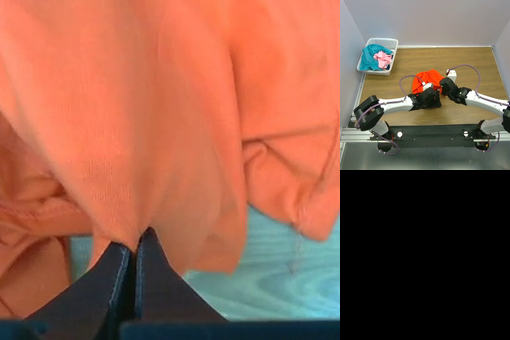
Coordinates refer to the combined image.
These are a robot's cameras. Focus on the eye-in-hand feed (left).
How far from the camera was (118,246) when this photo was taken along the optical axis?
0.126 meters

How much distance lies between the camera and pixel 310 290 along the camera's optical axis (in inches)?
9.58

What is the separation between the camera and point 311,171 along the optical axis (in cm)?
23.7

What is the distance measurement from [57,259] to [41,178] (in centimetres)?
4.5

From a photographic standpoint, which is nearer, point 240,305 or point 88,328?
point 88,328

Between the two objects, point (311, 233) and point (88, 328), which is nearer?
point (88, 328)

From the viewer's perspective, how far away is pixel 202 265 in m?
0.237

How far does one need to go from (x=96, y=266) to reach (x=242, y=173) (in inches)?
5.02

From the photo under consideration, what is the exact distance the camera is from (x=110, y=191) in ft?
0.487

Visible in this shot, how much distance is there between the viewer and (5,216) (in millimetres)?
244

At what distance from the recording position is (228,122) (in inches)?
8.82

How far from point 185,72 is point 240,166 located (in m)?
0.051

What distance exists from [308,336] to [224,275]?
22.1 cm

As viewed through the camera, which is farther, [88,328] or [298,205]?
[298,205]

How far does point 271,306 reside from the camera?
24.5cm

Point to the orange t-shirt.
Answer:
(68,65)

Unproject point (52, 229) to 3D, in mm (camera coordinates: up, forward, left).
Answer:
(-31, 245, 60)

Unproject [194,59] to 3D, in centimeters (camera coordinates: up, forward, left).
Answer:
(5.2, 22.5, -1.1)
